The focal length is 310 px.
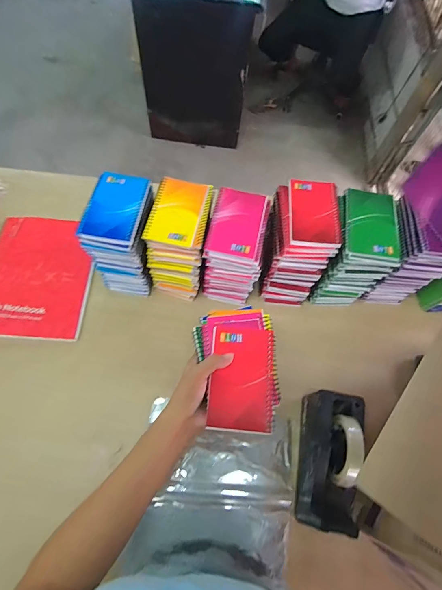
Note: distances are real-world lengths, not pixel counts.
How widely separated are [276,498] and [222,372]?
1.004 feet

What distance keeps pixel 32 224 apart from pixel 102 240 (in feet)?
1.092

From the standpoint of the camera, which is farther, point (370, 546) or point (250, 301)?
point (250, 301)

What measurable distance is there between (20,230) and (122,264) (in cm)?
32.1

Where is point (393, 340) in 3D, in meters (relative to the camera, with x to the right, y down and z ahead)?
(0.410, 0.108, 0.746)

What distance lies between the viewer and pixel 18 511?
25.60 inches

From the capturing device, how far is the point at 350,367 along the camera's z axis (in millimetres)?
735

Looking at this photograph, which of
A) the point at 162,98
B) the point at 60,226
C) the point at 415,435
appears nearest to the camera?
the point at 415,435

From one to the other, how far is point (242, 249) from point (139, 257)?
188 millimetres

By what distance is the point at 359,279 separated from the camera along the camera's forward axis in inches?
24.35

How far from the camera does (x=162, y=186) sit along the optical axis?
0.557m

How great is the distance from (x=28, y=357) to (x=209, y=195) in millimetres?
498

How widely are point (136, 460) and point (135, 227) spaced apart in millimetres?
349

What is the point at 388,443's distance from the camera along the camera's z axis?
33.7 centimetres

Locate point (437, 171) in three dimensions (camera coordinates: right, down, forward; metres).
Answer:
(0.324, -0.185, 0.474)

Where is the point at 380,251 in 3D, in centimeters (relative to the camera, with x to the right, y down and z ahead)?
(26.4, -7.2, 52.2)

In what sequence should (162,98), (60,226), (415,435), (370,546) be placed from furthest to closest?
(162,98) → (60,226) → (370,546) → (415,435)

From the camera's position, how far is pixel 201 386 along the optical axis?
1.331 feet

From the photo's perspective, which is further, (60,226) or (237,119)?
(237,119)

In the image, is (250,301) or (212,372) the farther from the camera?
(250,301)

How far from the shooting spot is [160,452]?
38.4 centimetres

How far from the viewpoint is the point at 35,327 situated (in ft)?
2.090

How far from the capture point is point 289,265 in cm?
56.9
